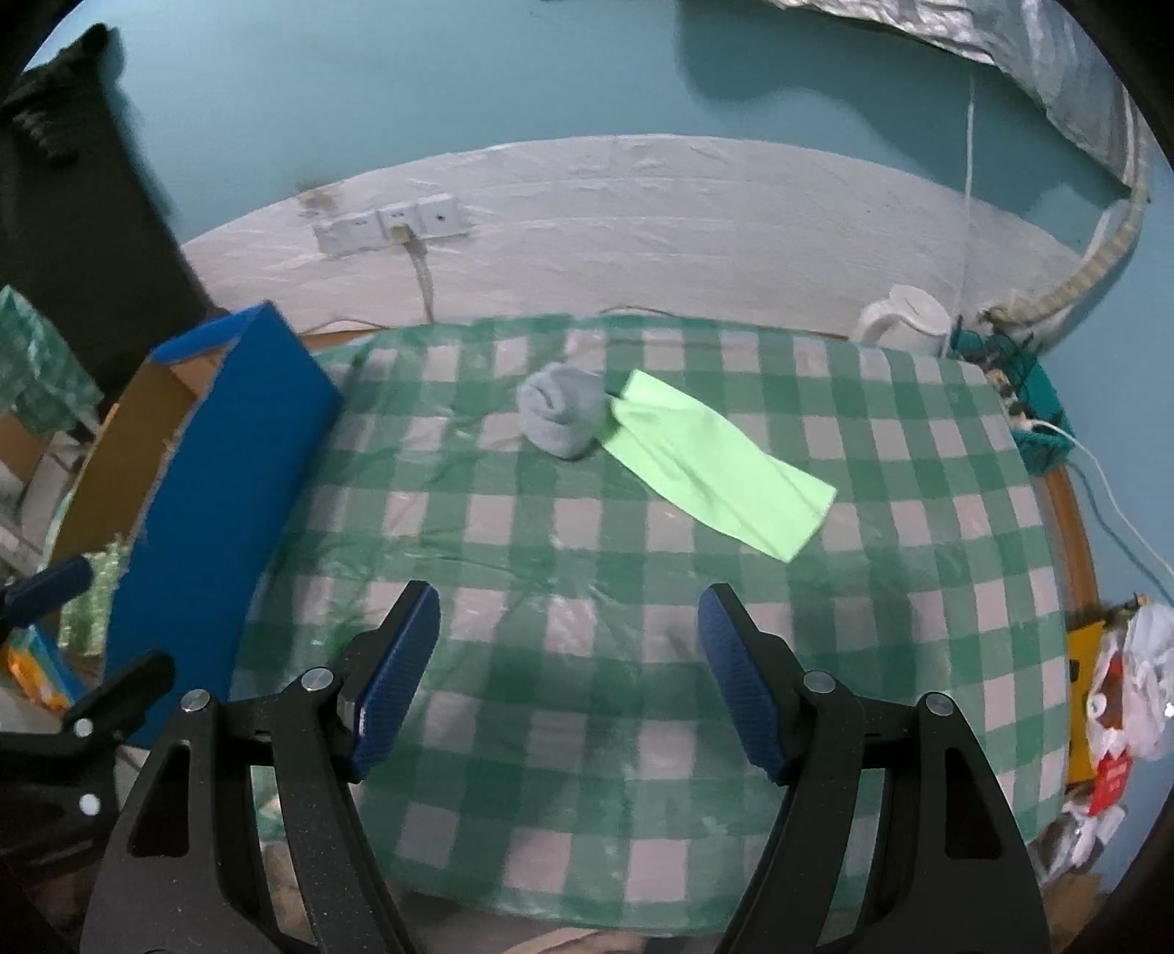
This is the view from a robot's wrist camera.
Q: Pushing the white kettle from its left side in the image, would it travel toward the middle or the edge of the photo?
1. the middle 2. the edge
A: 2.
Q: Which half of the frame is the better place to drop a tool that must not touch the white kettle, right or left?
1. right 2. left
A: 2.
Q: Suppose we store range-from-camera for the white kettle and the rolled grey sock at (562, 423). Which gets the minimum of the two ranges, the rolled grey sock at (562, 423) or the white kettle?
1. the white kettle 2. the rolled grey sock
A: 2.
